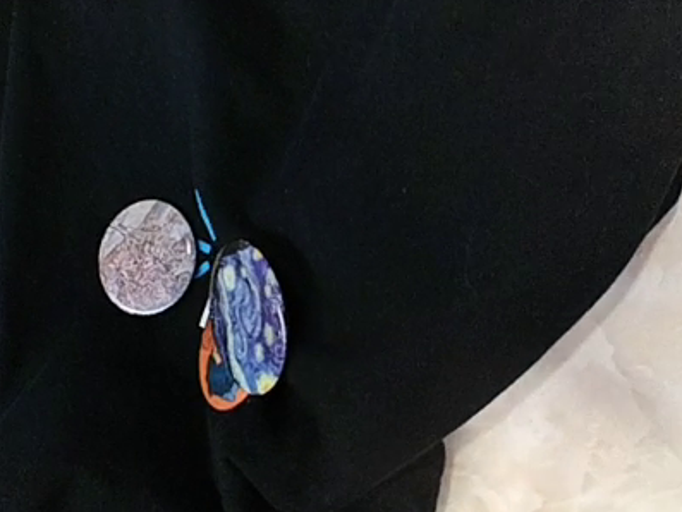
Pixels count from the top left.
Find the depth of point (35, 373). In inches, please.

Roughly 8.1 inches.

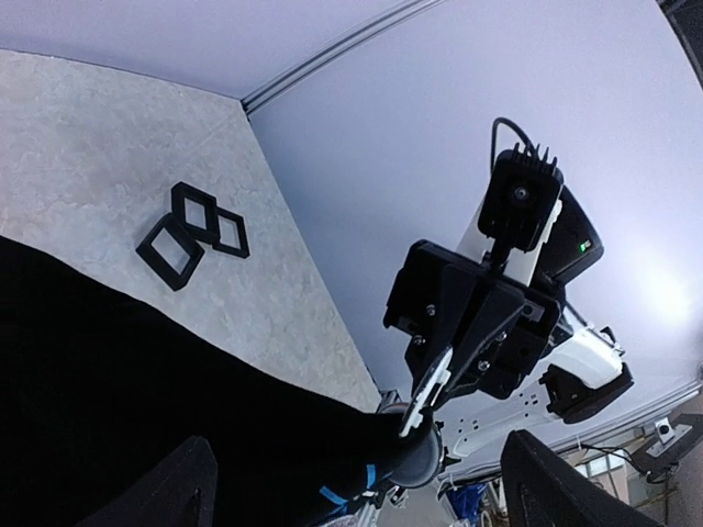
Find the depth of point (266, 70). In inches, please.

Roughly 28.3 inches.

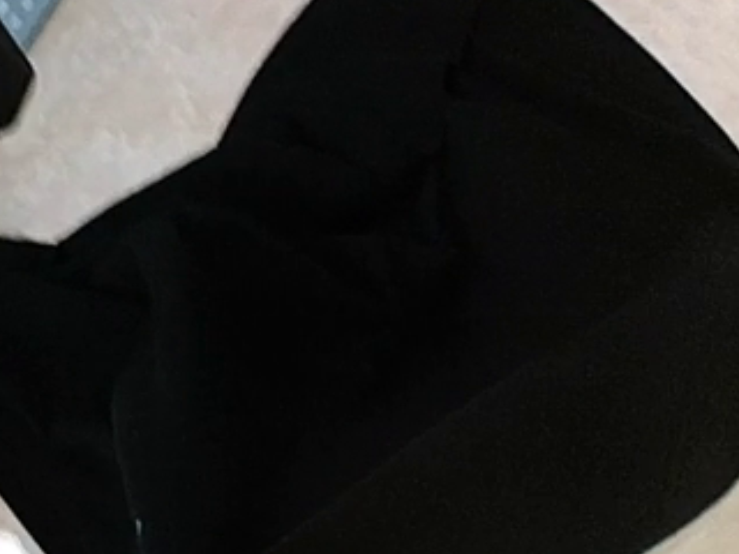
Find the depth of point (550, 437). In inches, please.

Roughly 11.1 inches.

